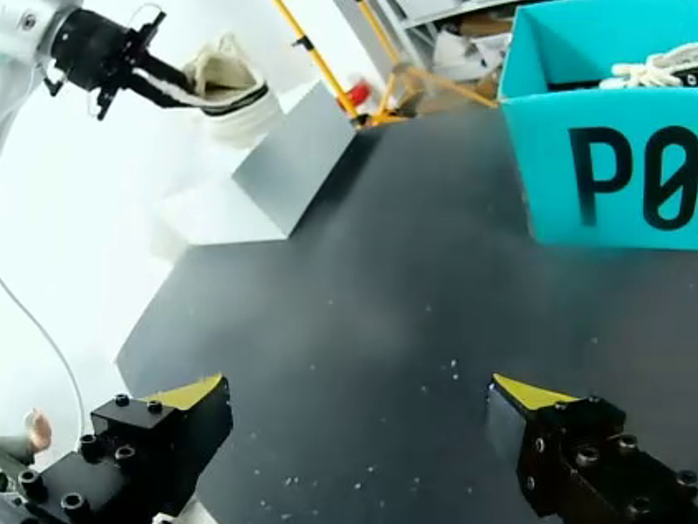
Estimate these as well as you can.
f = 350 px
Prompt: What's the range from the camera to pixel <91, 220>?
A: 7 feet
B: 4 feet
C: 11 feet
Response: B

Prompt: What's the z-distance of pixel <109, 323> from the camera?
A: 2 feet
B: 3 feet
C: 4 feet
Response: C

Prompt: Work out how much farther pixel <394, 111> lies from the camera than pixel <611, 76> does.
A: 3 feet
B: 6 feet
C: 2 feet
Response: B

